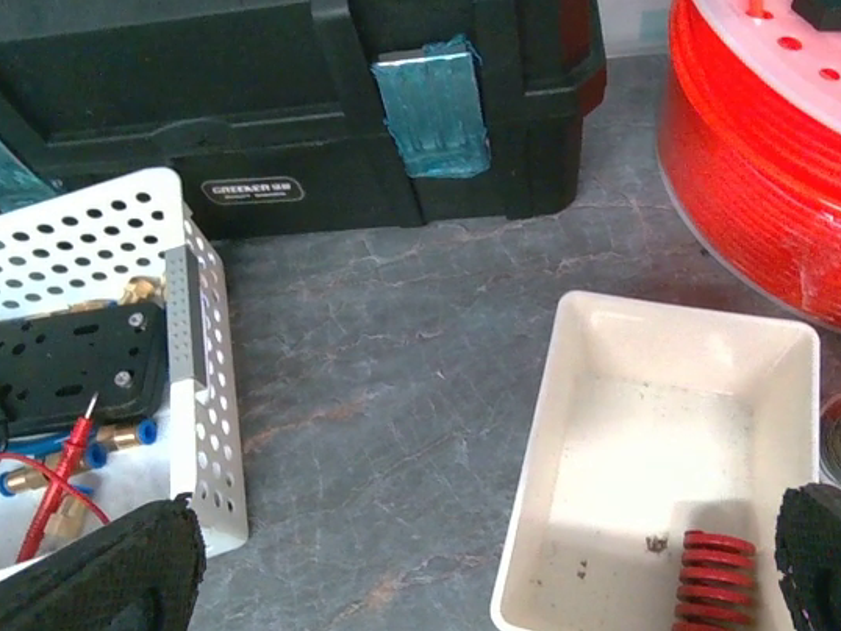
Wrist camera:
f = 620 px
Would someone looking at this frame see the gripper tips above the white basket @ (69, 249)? no
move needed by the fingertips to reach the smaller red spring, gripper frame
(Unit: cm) right 10.4 cm, down 13.3 cm and forward 11.4 cm
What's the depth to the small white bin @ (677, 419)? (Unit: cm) 31.7 cm
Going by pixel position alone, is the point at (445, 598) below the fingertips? yes
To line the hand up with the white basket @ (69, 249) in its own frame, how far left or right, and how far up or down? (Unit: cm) left 24.4 cm and down 5.8 cm
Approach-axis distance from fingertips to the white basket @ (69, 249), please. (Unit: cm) 27.6 cm
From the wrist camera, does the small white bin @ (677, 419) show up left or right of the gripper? right
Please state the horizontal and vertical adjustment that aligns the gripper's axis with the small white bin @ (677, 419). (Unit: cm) right 10.7 cm and down 11.7 cm
